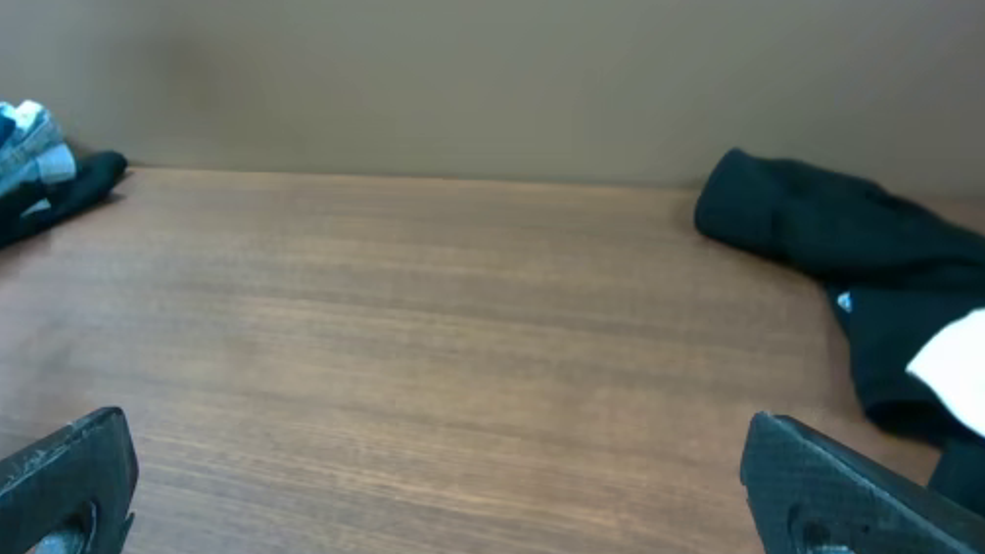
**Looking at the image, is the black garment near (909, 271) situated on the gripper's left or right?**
right

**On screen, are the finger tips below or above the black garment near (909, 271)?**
below

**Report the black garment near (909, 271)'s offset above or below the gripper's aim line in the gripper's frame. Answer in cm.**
12.6 down

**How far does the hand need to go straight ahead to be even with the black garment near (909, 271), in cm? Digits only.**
27.1

